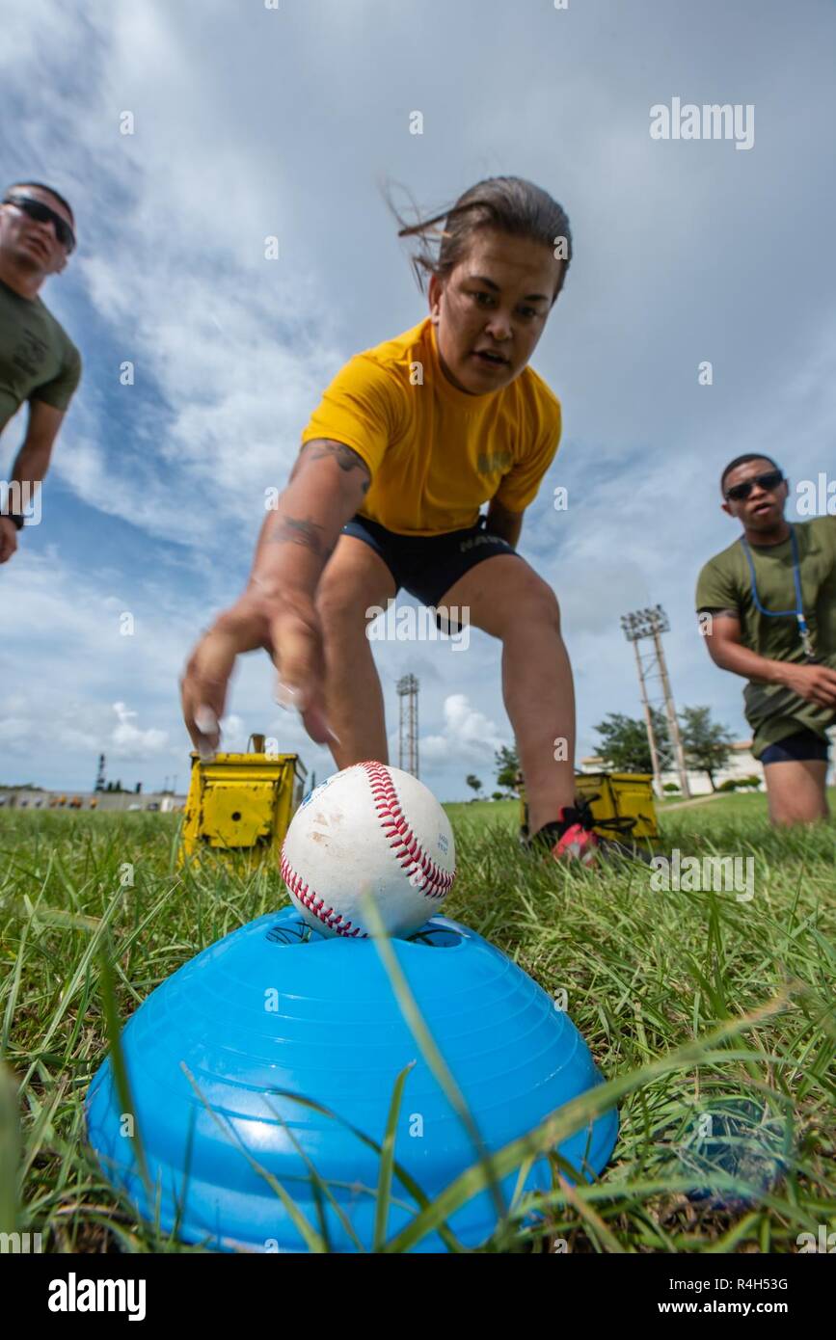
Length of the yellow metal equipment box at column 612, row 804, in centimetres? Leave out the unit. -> 29.0
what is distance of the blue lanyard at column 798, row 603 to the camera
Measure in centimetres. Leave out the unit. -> 213.6
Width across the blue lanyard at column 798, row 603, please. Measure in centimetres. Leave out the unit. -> 12.7
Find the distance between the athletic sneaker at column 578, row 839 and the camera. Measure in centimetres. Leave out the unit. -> 125.9
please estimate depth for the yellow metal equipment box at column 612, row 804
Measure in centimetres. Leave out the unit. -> 174.0
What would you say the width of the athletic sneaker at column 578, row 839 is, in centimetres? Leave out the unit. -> 8.8
